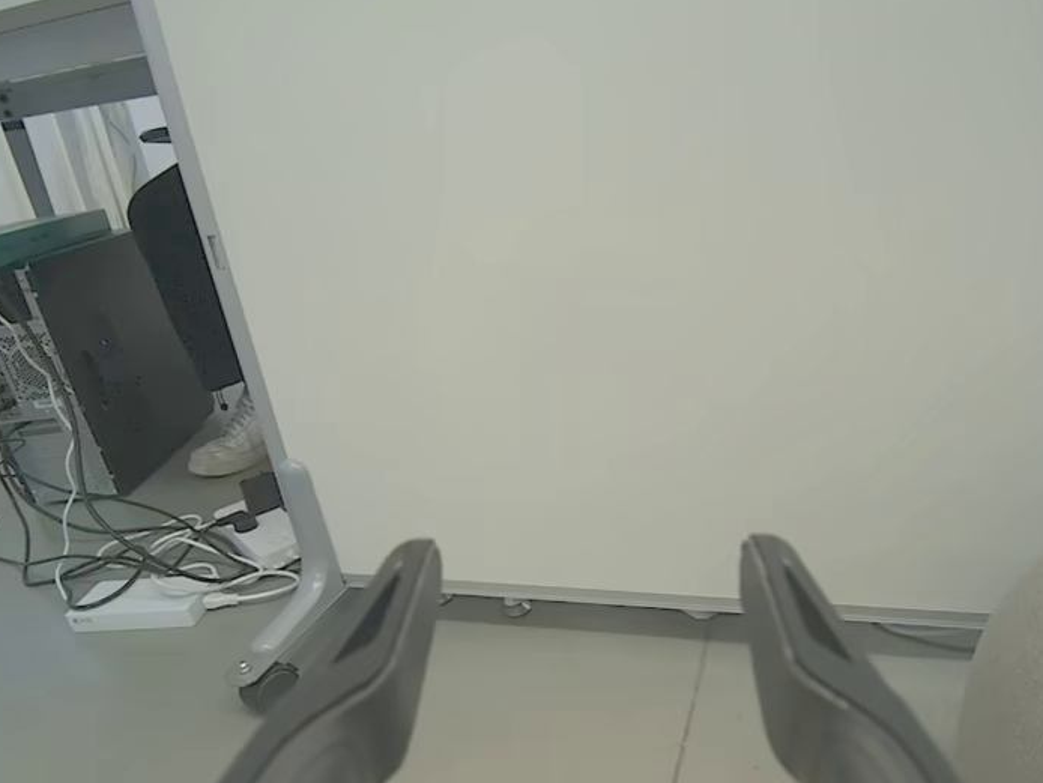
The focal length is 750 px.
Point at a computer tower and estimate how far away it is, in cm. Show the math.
Position in the image: (75, 296)
Edges: (35, 260), (133, 489)
Span in pixels = sqrt((133 - 35)^2 + (489 - 260)^2) = 249 px
Real span ≈ 45.6 cm
Distance = focal length * real span / span in pixels = 750 * 45.6 / 249 = 137.3 cm
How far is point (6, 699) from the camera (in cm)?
89.0
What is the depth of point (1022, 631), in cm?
42.7
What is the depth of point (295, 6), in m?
0.650
